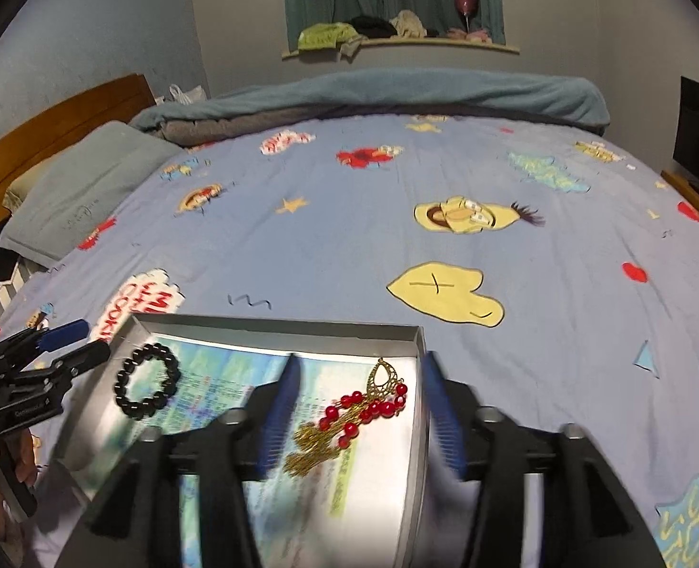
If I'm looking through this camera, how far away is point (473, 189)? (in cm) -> Close to 37 cm.
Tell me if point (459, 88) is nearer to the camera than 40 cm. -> no
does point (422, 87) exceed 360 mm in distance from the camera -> yes
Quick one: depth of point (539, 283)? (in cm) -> It's roughly 23 cm from the lens.
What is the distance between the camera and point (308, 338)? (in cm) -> Around 21 cm.
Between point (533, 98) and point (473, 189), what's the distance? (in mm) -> It comes to 637 mm.
